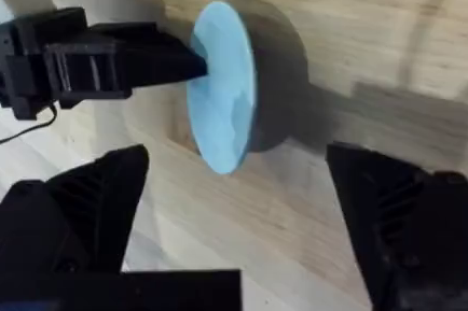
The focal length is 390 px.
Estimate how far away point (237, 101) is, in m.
0.25
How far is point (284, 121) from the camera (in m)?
0.27
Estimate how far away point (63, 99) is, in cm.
26.7
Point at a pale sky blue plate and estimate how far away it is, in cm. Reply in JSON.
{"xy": [221, 93], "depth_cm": 27.3}
